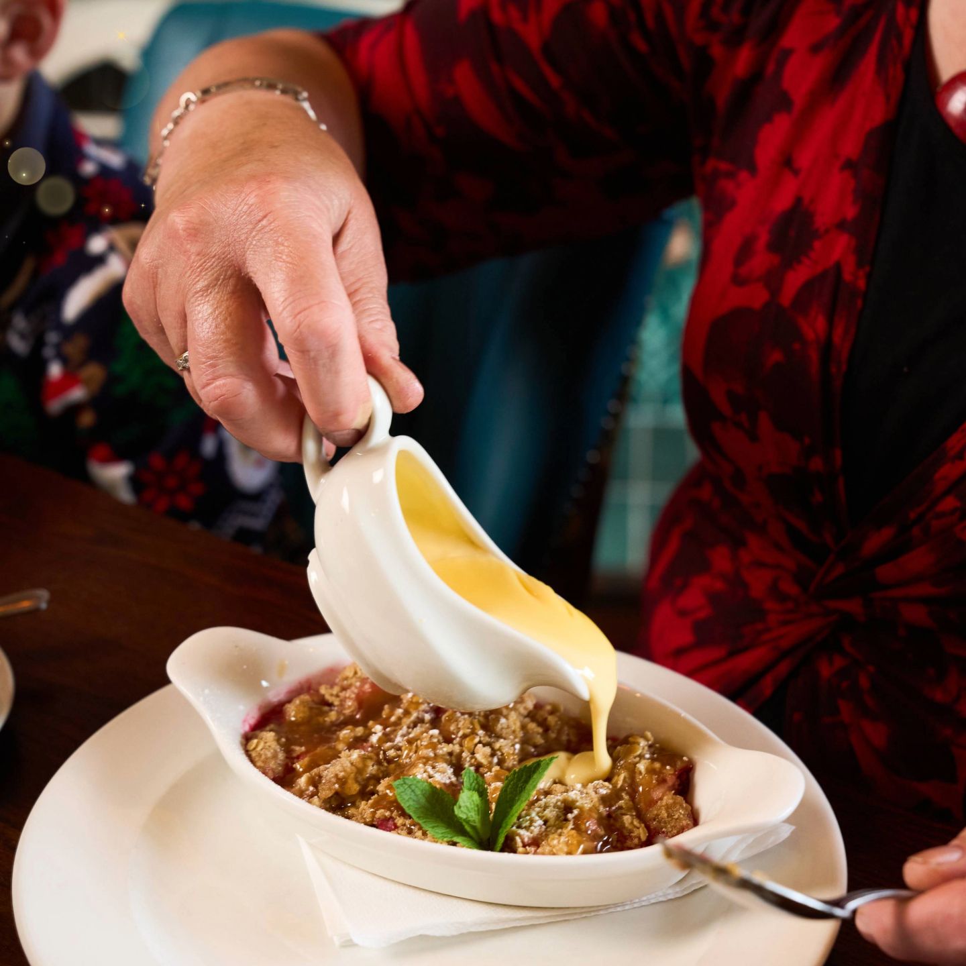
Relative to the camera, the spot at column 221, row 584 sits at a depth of 674 mm.
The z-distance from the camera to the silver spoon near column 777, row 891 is 420 mm.
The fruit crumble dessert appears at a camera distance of 523 mm.
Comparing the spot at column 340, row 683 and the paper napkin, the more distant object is the spot at column 340, row 683.
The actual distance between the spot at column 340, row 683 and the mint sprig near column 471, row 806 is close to 101 mm.
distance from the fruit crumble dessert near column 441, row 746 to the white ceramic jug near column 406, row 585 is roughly 67 mm
